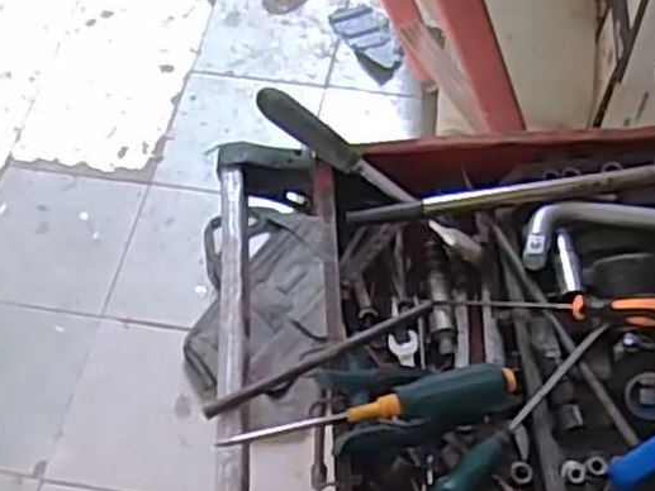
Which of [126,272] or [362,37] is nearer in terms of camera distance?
[126,272]

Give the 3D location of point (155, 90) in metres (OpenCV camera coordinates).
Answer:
(-0.366, -0.331, 1.907)

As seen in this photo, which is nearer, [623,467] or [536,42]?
[623,467]

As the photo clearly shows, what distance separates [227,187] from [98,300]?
0.974m

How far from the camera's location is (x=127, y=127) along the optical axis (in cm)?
186.8

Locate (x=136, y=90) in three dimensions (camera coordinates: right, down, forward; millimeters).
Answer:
(-408, -331, 1913)

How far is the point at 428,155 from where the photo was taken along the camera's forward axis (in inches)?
31.22

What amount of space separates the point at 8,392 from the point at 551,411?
3.903 feet

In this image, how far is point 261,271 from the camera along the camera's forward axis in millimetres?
1648

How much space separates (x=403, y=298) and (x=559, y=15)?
1.106m

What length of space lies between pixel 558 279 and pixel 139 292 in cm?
108.6

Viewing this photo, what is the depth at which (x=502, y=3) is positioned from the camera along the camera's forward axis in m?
1.687

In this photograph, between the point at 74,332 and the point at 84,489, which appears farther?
the point at 74,332

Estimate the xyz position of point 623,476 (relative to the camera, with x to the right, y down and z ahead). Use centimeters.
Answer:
(21.2, 16.6, 62.1)

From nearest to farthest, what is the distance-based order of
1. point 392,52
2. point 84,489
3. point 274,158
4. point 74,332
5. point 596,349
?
point 596,349 → point 274,158 → point 84,489 → point 74,332 → point 392,52

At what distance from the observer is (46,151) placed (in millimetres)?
1860

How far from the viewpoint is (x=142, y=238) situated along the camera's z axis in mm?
1724

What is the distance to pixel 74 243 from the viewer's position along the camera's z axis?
174.1 centimetres

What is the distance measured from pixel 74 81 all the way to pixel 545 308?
1489mm

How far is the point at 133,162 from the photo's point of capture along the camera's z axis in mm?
1823

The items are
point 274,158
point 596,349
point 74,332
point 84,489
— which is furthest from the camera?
point 74,332

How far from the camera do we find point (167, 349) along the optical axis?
160.1cm

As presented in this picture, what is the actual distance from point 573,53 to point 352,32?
542mm
